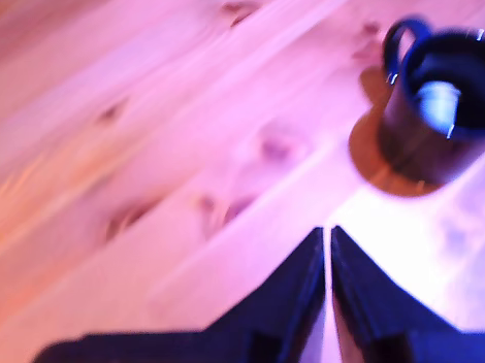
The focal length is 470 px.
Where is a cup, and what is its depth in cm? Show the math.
Position in the image: (459, 83)
Endpoints: (450, 180), (458, 30)
Size in pixels = √((458 − 450)² + (180 − 30)²) = 150 px
Physical size ≈ 11.0 cm
Distance from the camera = focal length × physical size ÷ size in pixels = 470 × 11.0 ÷ 150 = 34.5 cm
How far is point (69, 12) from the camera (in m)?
0.422
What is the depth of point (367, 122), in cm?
39.0
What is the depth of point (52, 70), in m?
0.396
